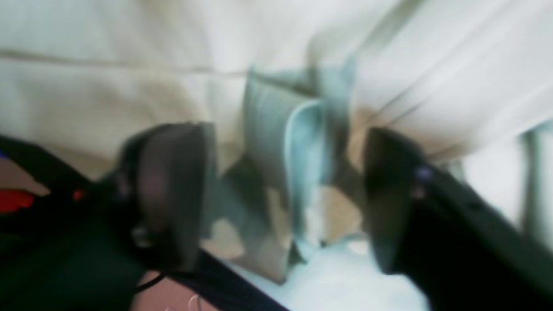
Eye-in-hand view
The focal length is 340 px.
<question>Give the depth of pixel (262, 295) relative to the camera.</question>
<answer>16.1cm</answer>
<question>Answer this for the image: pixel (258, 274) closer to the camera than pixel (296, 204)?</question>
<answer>no</answer>
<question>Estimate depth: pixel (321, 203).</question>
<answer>11.7cm</answer>
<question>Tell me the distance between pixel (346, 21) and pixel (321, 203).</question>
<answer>5.9cm</answer>
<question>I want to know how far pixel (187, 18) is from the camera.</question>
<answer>11.7cm</answer>
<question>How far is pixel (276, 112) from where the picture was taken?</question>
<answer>11.0cm</answer>
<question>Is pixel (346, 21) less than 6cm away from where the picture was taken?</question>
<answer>no</answer>
